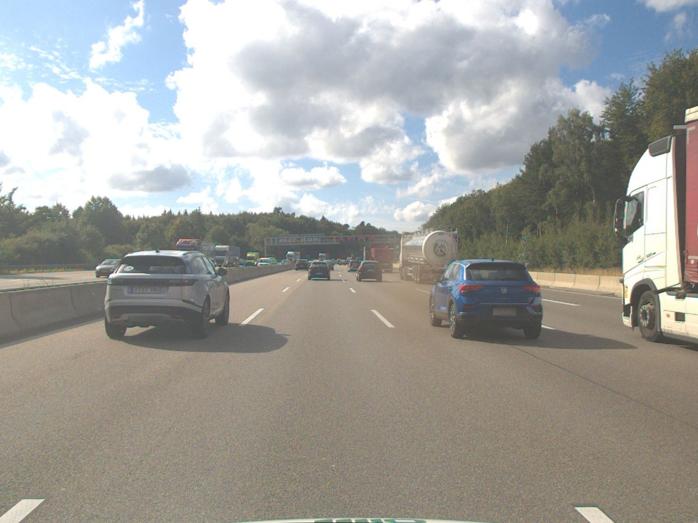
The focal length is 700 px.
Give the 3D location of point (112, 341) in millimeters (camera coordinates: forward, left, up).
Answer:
(13088, 4424, -1428)

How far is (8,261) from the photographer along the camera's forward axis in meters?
74.4

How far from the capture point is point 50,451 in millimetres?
5547

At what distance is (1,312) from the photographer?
13631 mm

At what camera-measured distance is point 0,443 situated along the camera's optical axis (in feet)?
18.9

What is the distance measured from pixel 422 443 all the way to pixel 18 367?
257 inches

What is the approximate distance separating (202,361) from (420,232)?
43.1 m

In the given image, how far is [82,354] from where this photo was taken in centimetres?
1122

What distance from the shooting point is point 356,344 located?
1290cm

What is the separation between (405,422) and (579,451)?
1.68m

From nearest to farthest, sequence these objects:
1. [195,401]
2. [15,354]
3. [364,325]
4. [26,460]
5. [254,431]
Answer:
[26,460]
[254,431]
[195,401]
[15,354]
[364,325]

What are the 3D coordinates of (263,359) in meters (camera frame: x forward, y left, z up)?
(10.81, 1.32, -1.44)

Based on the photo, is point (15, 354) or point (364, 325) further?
point (364, 325)

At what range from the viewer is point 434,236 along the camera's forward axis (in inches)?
1806

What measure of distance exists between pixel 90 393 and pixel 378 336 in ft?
23.9

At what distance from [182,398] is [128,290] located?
13.0 ft

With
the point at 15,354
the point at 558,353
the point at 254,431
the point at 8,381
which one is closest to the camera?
the point at 254,431

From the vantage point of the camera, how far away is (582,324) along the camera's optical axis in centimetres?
1733

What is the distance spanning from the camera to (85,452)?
563cm

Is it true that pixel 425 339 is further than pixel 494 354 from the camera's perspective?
Yes

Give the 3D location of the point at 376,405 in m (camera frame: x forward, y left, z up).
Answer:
(7.44, -0.29, -1.45)

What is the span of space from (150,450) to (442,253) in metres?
40.8

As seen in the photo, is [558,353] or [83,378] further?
[558,353]
